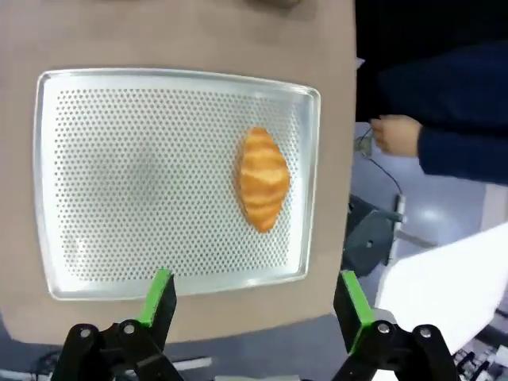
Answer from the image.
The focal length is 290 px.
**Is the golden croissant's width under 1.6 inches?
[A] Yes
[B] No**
B

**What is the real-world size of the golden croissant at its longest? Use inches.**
6 inches

